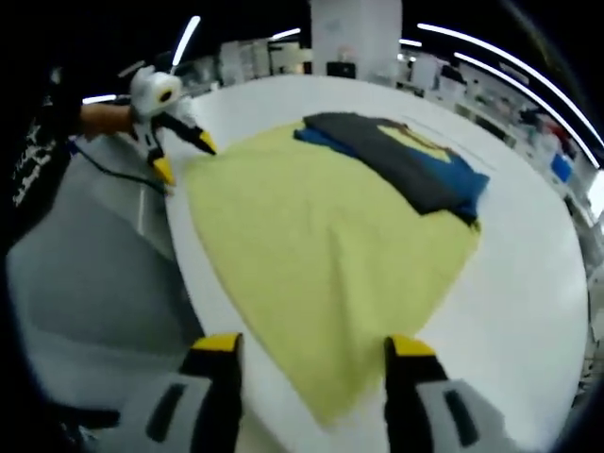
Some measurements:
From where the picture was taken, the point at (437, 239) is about six inches away.
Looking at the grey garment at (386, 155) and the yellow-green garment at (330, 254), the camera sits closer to the yellow-green garment.
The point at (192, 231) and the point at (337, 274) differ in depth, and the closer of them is the point at (337, 274).
